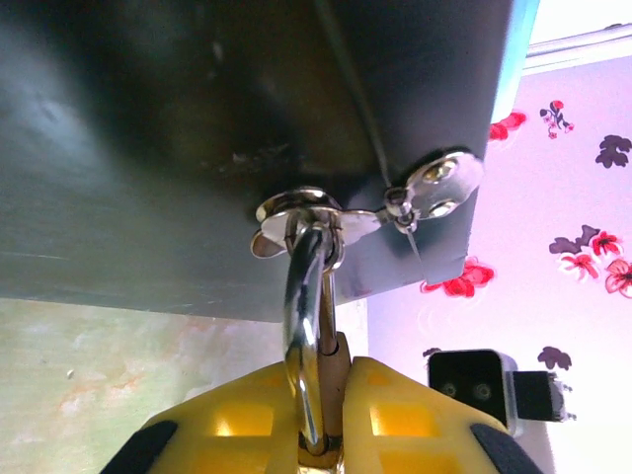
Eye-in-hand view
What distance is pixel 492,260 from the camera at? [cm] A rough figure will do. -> 62 cm.
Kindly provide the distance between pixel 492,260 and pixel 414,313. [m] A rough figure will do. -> 0.15 m.
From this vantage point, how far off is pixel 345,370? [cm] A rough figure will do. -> 8 cm.
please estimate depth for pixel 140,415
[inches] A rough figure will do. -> 6 in.
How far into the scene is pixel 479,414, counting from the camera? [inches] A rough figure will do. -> 3 in.
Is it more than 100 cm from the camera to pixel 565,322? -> No.
